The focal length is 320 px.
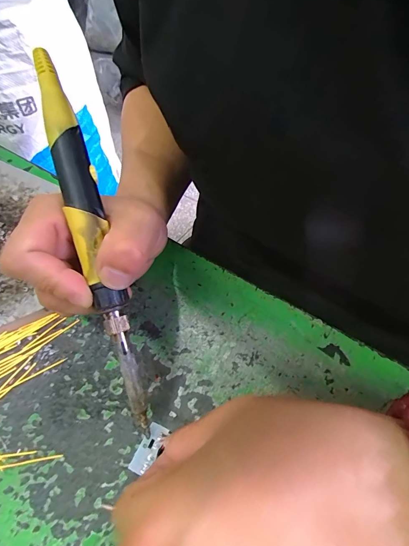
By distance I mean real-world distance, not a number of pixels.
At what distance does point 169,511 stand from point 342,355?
145 millimetres

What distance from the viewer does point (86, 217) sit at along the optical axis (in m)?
0.160

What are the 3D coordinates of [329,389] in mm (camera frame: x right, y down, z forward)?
(74, 68, 187)

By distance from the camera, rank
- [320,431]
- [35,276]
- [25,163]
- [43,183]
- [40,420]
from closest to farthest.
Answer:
[320,431]
[35,276]
[40,420]
[43,183]
[25,163]

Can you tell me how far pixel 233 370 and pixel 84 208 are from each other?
12.7cm

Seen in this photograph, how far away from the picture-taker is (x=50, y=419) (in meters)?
0.182

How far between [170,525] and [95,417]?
0.107 meters

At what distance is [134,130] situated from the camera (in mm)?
288

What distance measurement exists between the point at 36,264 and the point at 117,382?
89mm

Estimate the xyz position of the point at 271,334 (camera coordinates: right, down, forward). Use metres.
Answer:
(0.044, 0.041, 0.210)

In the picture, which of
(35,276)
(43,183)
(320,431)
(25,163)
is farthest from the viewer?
(25,163)

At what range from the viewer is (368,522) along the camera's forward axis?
8.1 centimetres

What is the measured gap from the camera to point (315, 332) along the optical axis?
21.0cm

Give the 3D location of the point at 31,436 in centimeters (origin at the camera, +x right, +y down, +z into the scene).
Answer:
(-9.6, 9.1, 17.7)

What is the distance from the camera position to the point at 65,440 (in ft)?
0.576

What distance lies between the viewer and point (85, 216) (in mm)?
160

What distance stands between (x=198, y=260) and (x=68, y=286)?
0.116 metres

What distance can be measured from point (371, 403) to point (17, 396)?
207 mm

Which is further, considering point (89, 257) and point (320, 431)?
point (89, 257)

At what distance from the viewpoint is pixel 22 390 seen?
19.3 centimetres

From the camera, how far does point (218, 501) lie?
90 millimetres

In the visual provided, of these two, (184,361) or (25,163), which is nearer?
(184,361)

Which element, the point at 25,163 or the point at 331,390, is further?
the point at 25,163
